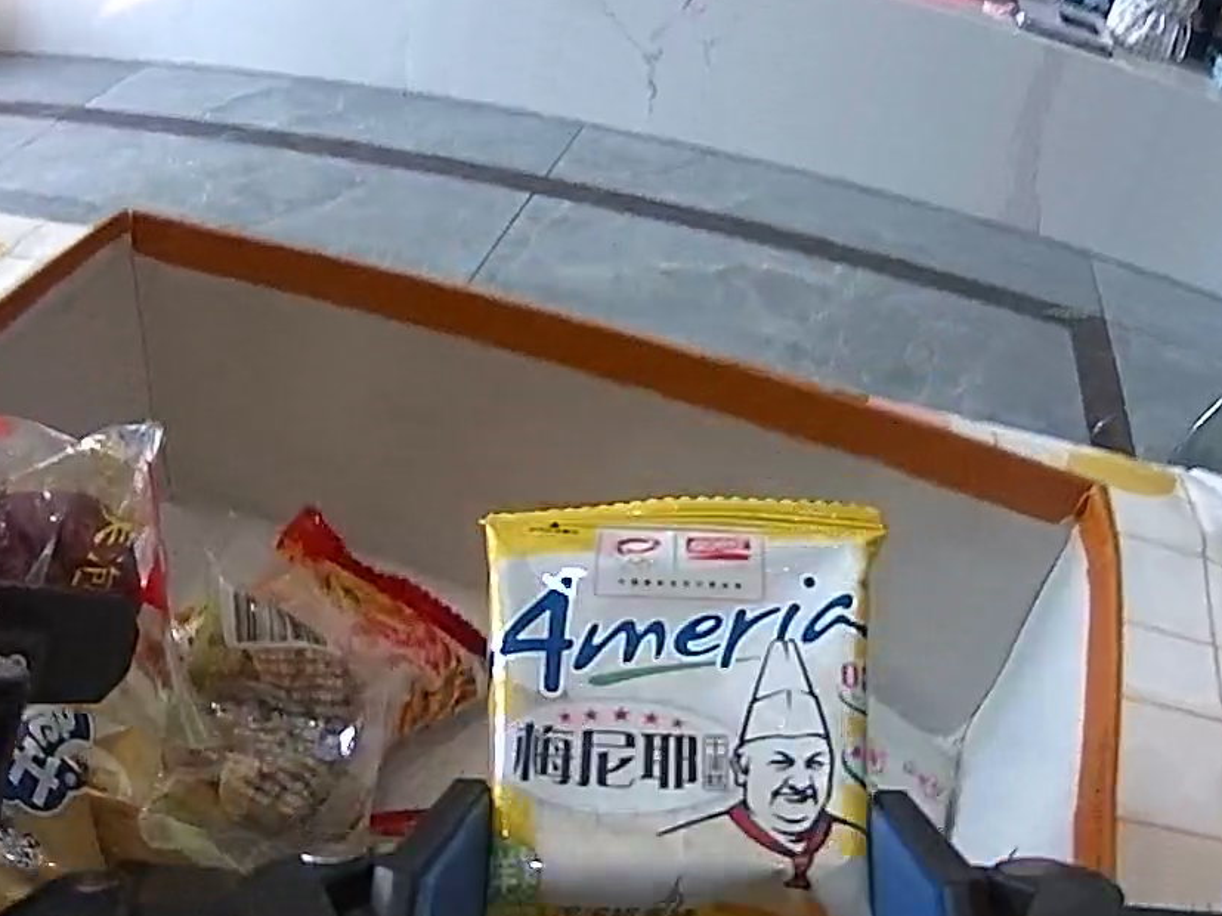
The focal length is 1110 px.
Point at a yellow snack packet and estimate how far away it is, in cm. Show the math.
Position in the image: (687, 702)
Edges: (491, 746), (865, 744)
Span in the image = sqrt((865 - 491)^2 + (746 - 744)^2) = 374 px
True span: about 4.7 cm
Depth = focal length * true span / span in the image = 1110 * 4.7 / 374 = 13.9 cm
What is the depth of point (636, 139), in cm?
151.4
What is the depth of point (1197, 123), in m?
1.35
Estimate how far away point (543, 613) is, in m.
0.14
